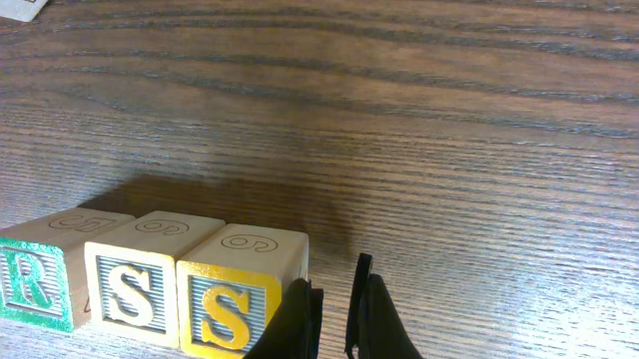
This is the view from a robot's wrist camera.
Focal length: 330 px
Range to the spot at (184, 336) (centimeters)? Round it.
about 9 centimeters
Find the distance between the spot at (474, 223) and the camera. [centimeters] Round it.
about 10 centimeters
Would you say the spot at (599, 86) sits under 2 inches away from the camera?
no
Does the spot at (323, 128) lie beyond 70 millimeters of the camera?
yes
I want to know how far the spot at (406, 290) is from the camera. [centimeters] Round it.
about 11 centimeters
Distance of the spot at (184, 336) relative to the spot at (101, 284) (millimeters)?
about 30 millimeters
